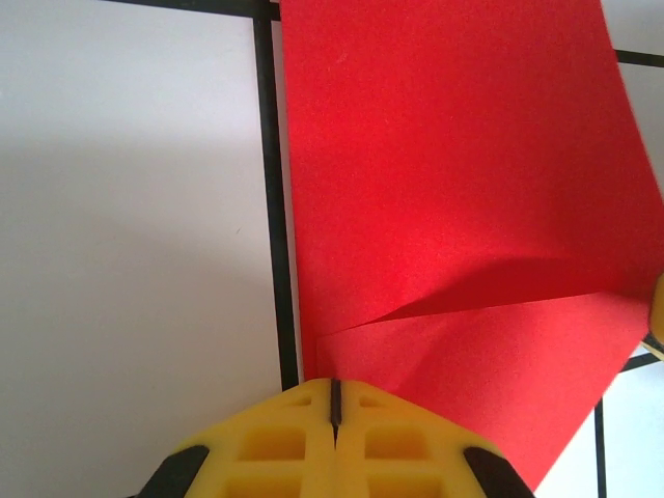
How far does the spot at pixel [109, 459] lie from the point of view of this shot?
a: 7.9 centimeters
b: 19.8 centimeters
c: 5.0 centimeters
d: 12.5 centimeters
a
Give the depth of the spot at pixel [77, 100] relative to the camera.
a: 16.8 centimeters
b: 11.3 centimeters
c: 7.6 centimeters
c
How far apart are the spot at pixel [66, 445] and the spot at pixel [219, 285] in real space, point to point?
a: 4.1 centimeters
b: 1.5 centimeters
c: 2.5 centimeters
a
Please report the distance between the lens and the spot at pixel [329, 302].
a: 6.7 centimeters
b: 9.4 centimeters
b
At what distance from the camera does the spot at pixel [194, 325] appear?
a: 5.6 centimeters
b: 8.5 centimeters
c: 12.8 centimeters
b
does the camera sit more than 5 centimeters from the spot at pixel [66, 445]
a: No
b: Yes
b
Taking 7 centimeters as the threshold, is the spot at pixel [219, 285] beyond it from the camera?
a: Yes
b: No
a
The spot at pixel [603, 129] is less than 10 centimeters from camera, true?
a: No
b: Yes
a
